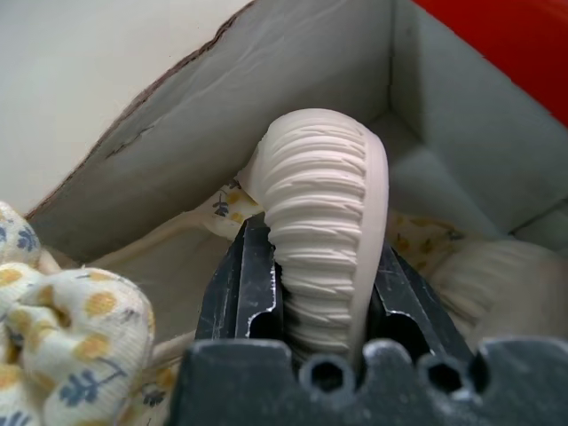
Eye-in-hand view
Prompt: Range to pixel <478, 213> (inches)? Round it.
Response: 5 in

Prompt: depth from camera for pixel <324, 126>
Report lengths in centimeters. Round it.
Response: 7 cm

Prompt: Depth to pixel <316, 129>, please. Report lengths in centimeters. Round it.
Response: 7 cm

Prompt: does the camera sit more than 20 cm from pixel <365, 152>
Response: nope

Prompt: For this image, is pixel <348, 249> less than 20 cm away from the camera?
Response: yep

